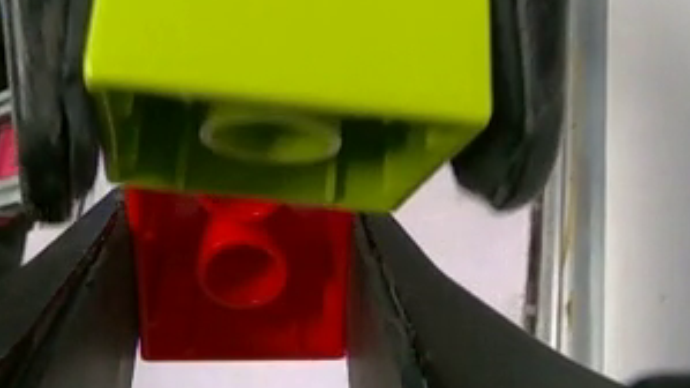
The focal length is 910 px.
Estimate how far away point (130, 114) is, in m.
0.08
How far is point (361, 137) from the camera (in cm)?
8.8
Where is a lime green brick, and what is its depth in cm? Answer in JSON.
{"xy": [289, 45], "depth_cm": 7.3}
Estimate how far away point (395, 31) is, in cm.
7.5
